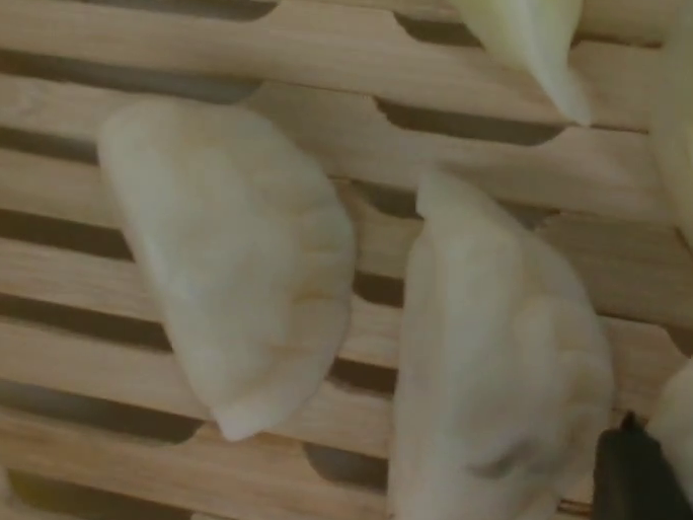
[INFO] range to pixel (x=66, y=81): 0.164 m
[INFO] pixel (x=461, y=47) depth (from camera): 0.144 m
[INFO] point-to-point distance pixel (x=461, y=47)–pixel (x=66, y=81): 0.070 m
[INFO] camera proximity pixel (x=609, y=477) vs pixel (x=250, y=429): pixel (x=609, y=477)
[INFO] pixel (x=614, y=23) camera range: 0.139 m
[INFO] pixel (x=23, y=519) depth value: 0.159 m
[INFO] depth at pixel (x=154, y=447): 0.154 m
